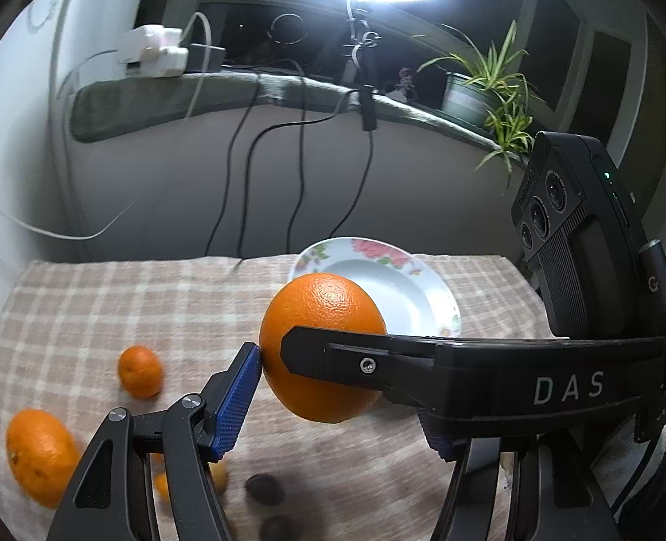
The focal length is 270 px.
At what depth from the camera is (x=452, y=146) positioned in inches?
16.74

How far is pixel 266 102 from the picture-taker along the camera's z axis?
11.54 inches

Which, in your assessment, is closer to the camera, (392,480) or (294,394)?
(294,394)

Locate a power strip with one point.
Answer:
[154,57]

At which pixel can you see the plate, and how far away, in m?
[410, 293], 0.300 m

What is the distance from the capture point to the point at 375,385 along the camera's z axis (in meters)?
0.073

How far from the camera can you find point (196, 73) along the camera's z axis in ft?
0.839

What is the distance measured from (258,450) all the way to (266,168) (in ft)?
1.158

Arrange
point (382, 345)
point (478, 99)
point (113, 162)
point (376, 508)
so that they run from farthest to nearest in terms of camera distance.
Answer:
point (478, 99) → point (113, 162) → point (376, 508) → point (382, 345)

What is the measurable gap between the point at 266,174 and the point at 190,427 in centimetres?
37.4

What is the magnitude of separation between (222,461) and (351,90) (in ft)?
1.437

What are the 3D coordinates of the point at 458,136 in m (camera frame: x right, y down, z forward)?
(0.225, -0.243, 0.412)

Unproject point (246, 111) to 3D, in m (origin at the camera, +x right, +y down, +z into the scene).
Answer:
(-0.113, -0.209, 0.301)

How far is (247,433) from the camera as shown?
0.533 feet

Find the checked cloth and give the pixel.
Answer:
(118, 301)

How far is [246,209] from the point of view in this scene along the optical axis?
405mm

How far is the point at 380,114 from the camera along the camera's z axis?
0.356m

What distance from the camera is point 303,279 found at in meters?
0.129

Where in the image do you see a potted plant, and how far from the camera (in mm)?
(488, 97), 401 mm

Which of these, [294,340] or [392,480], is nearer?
[294,340]

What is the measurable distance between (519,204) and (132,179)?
17.69 inches
